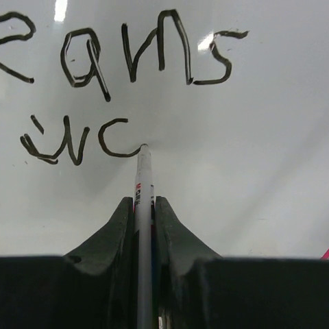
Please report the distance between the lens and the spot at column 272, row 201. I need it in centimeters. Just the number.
24
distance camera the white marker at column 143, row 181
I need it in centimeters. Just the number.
15
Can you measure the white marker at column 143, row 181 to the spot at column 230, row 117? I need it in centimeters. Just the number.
7
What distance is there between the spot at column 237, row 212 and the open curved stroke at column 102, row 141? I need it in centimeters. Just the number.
13
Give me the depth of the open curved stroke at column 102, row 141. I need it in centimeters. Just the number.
18
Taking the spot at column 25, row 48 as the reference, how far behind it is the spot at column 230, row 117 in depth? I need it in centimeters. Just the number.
4
